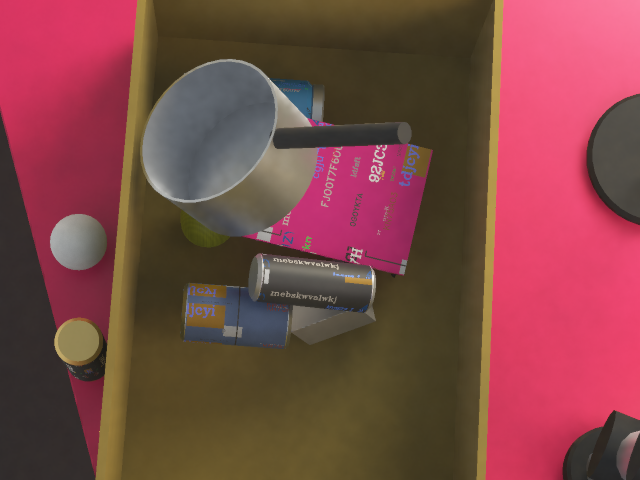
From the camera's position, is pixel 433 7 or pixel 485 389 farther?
pixel 433 7

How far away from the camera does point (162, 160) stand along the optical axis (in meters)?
1.903

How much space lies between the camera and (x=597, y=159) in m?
2.078

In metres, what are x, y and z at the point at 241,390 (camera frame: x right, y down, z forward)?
(-0.091, 0.175, 2.014)

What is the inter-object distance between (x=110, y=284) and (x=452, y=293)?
1.325 feet

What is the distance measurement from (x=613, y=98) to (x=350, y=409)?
0.502 m

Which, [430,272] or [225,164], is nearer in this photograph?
[225,164]

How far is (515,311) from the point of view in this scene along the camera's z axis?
205.2 centimetres

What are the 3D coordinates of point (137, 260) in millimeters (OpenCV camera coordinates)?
(-212, 24, 2014)

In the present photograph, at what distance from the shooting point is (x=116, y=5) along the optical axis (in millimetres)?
2114

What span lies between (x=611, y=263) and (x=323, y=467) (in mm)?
423

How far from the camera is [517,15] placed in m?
2.133

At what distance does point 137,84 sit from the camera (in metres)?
1.864

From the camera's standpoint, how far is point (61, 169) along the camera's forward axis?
6.779ft

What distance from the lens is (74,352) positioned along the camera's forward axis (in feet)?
6.181

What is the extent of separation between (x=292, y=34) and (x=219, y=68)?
212 mm

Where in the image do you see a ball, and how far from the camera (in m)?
[78, 242], 1.982 m

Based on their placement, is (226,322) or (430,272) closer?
(226,322)
